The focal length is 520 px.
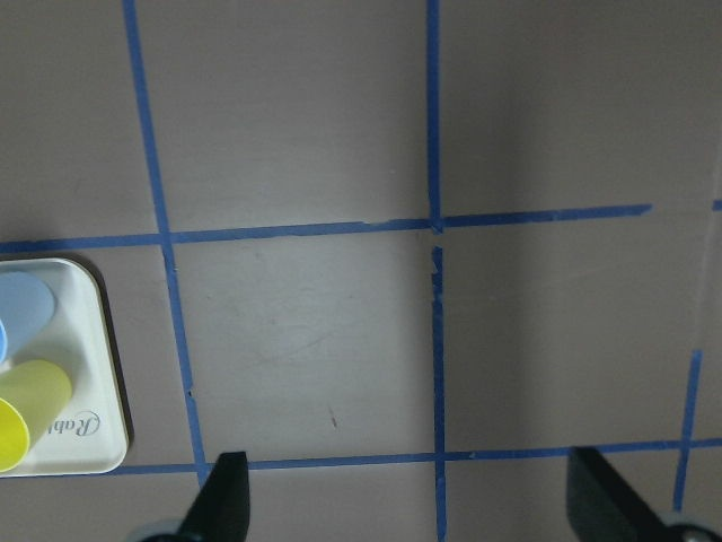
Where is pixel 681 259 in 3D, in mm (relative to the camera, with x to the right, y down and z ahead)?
(282, -12, 463)

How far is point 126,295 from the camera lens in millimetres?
481

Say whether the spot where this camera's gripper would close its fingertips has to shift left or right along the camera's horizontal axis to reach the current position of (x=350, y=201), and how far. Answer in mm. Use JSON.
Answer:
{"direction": "left", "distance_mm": 24}

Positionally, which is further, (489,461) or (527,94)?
(489,461)

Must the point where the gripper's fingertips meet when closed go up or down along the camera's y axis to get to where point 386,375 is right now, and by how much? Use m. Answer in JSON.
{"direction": "down", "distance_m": 0.040}

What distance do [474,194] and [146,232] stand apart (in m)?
0.290

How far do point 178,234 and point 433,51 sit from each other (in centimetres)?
26.6

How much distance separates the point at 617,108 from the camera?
1.406ft

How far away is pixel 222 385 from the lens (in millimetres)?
505

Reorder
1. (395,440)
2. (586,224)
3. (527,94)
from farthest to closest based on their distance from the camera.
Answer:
(395,440), (586,224), (527,94)

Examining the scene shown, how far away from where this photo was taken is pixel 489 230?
45.9cm

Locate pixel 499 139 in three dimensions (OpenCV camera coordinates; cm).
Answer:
(11.3, -11.2, 43.7)

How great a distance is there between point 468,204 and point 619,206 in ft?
0.426

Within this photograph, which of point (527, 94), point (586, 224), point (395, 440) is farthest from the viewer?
point (395, 440)

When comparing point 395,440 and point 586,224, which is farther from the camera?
point 395,440

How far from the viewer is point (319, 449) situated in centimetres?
52.4

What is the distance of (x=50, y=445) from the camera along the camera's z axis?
1.714 feet

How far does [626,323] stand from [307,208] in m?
0.309

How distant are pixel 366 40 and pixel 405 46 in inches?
1.26

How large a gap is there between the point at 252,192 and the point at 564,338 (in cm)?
31.3

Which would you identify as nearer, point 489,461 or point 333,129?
point 333,129

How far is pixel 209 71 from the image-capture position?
1.396 feet

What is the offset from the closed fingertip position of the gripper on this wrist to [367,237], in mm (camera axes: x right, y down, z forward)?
(-10, -89, 302)

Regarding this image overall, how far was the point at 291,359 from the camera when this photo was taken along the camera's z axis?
1.629ft

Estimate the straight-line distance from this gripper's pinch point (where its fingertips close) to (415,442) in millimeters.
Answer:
377

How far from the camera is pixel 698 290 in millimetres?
471

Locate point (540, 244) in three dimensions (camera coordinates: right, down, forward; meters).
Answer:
(0.156, -0.025, 0.461)
